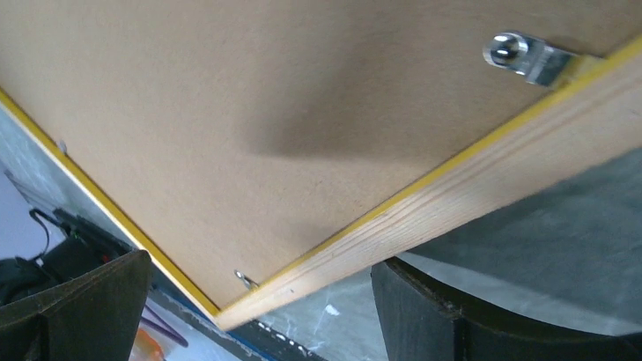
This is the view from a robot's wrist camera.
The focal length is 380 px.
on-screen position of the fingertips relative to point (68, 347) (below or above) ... Above
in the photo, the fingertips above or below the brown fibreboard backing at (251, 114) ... Below
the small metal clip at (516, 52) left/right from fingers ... Right: 6cm
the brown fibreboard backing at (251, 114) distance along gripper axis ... 4cm
